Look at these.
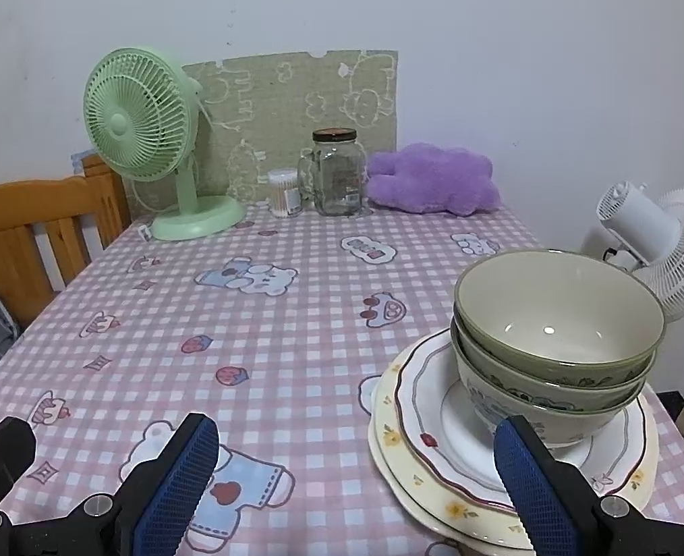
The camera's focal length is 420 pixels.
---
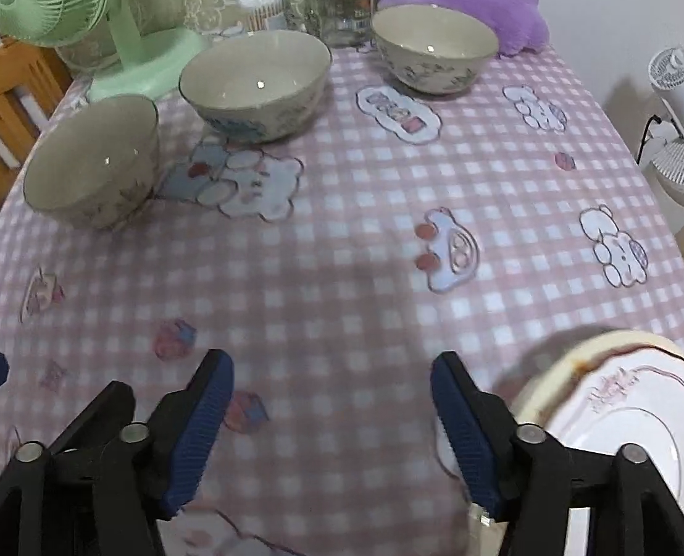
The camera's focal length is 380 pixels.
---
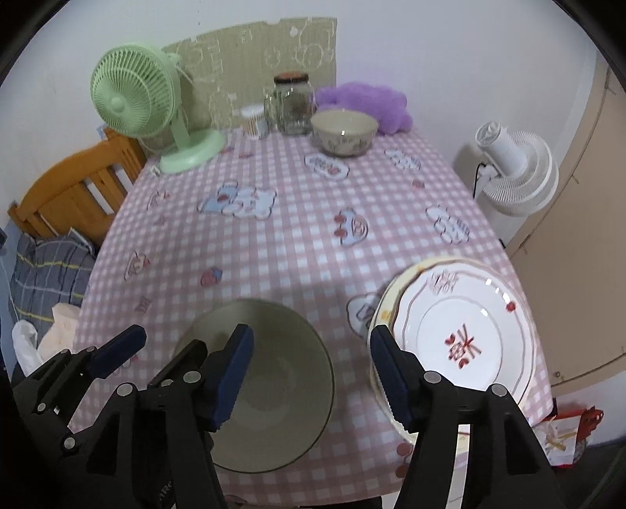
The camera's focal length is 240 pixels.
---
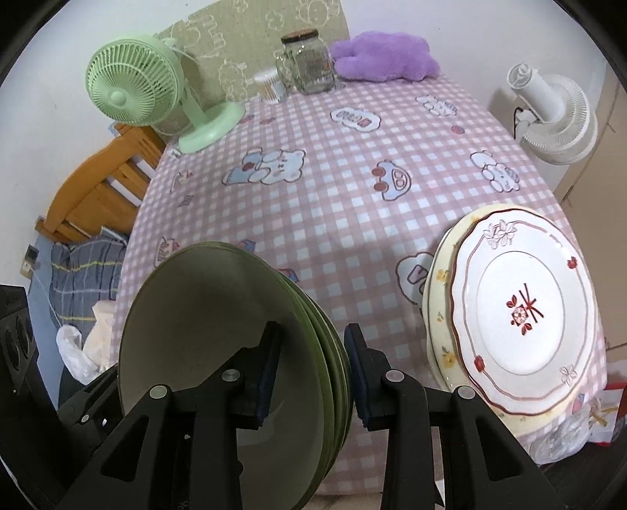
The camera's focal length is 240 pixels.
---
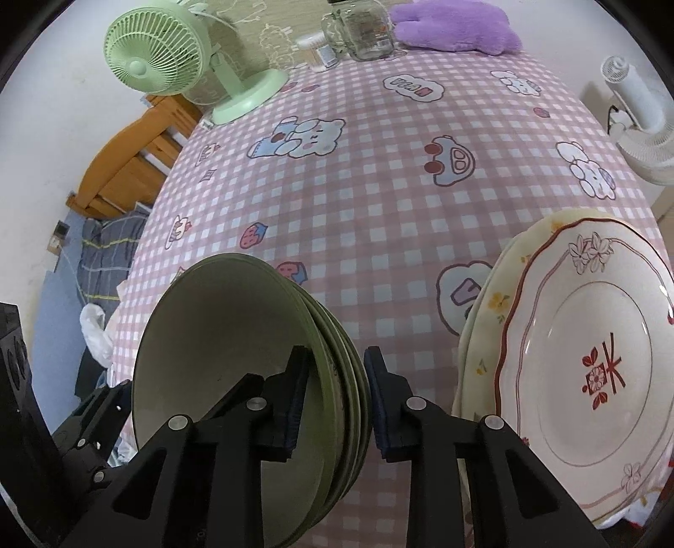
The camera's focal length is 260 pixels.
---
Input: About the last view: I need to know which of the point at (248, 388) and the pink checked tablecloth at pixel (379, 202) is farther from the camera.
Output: the pink checked tablecloth at pixel (379, 202)
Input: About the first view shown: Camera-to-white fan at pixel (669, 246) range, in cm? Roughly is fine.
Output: ~58 cm
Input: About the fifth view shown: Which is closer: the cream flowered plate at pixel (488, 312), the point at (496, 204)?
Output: the cream flowered plate at pixel (488, 312)
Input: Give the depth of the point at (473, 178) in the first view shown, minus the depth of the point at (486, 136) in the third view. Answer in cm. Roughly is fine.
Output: 23 cm
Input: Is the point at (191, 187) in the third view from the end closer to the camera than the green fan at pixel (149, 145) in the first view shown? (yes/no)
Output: yes
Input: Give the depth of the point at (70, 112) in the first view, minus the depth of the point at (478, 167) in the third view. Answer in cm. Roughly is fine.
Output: 18 cm
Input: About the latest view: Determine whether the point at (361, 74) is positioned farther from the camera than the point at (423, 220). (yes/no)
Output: yes
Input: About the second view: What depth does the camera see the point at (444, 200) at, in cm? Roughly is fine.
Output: ~28 cm
